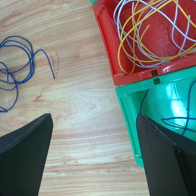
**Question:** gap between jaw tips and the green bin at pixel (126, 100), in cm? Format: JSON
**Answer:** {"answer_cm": 10.4}

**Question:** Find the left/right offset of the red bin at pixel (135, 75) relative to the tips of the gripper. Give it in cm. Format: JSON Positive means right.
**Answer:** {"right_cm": 4.9}

